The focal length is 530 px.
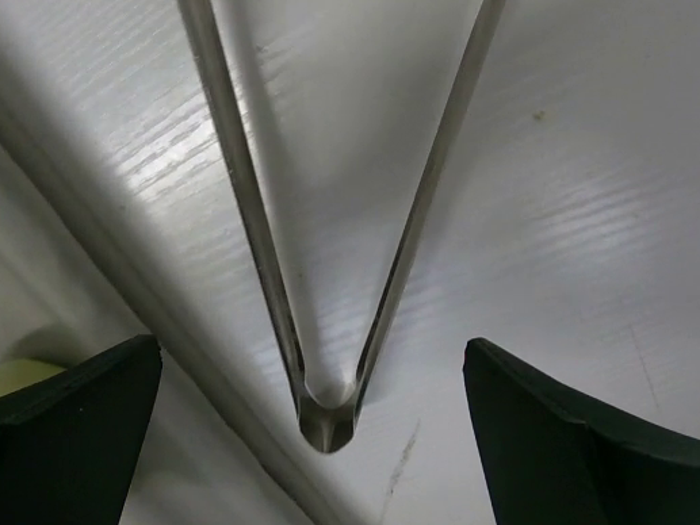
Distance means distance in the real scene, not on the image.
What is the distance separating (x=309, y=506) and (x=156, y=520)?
74mm

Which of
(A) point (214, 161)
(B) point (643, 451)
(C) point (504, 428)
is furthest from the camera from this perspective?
(A) point (214, 161)

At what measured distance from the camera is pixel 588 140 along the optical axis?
161 millimetres

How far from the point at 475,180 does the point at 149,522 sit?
0.681 feet

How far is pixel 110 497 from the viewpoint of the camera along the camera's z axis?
115 mm

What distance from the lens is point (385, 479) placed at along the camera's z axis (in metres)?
0.222

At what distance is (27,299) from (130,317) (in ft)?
0.139

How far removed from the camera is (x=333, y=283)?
7.39 inches

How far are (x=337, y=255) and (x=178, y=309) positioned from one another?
6.5 cm

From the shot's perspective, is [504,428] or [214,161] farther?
[214,161]

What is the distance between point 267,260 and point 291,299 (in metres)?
0.017

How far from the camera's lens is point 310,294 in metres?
0.190

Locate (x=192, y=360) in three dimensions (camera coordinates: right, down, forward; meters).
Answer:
(-0.060, 0.038, 0.200)

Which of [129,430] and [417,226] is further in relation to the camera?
[417,226]

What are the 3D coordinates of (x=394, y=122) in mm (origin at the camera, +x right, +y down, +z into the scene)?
(13, -43, 164)

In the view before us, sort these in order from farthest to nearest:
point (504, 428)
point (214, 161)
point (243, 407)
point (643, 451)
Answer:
point (243, 407)
point (214, 161)
point (504, 428)
point (643, 451)

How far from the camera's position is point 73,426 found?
0.324ft

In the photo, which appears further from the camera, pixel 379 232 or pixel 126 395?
pixel 379 232

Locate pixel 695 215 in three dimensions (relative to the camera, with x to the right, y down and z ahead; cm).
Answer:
(10.6, -1.4, 16.6)

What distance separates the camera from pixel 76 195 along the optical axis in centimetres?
18.2

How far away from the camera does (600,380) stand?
0.632 ft

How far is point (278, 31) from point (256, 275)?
0.263ft

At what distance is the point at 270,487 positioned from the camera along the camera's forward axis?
207mm
